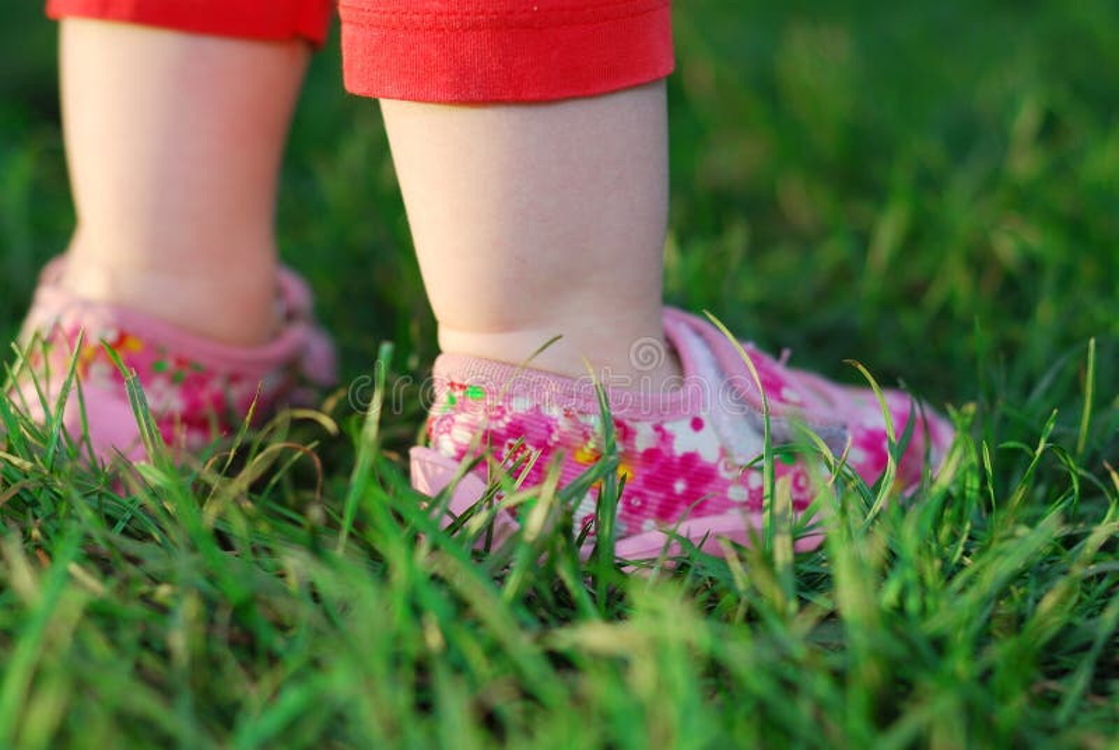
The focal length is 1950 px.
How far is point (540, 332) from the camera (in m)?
0.435
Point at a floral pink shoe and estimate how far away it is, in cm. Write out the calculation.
Pixel: (663, 440)
Edges: (416, 448), (949, 440)
Apparent size = √((949 - 416)² + (448 - 440)²) = 533 px
Actual size ≈ 12.0 cm
Depth = focal length · actual size / apparent size = 1950 · 12.0 / 533 = 43.9 cm
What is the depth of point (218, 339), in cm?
50.1
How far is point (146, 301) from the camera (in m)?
0.491
